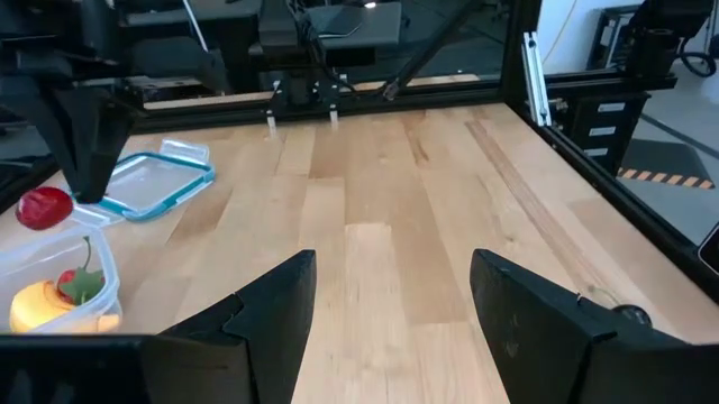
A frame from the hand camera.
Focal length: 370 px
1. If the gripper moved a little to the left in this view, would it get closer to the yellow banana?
Yes.
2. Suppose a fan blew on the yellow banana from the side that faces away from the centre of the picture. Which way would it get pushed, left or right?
Right.
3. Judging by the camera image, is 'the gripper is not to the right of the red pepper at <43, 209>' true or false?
False.
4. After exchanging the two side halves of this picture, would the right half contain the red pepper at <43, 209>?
Yes.
